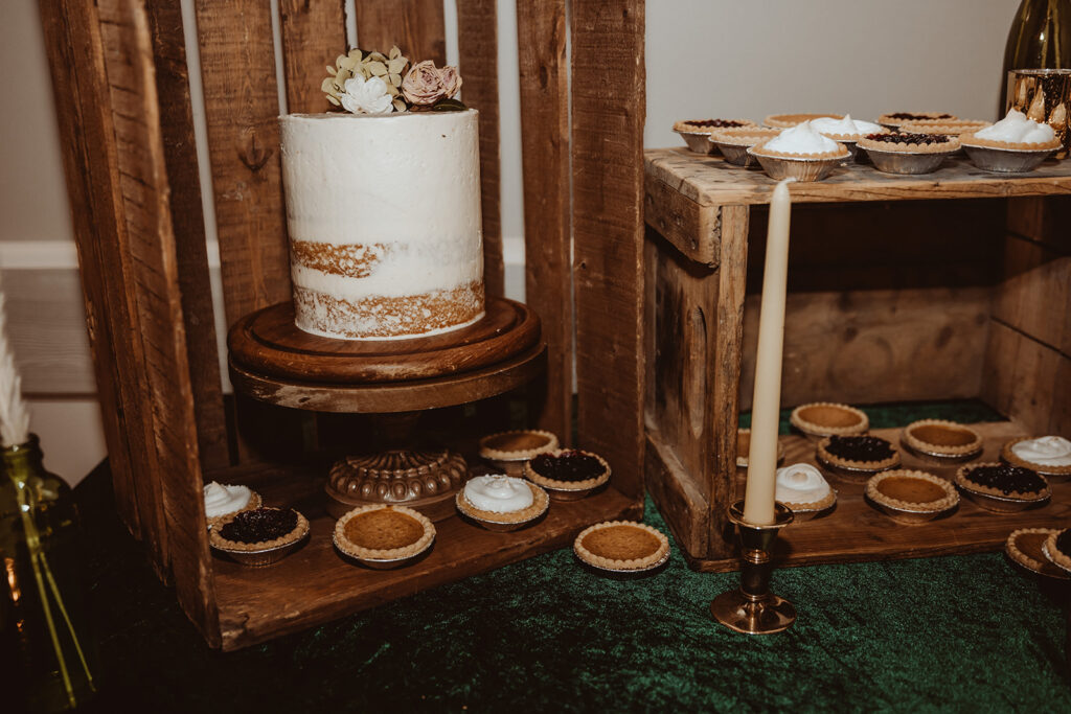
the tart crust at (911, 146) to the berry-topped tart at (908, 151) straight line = 0.5 centimetres.
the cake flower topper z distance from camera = 111.7 centimetres.
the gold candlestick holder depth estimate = 103.9 centimetres.
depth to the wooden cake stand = 104.9 centimetres.
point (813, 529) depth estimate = 116.4 centimetres.
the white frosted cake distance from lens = 107.7 centimetres.
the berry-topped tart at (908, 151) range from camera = 107.9 centimetres.
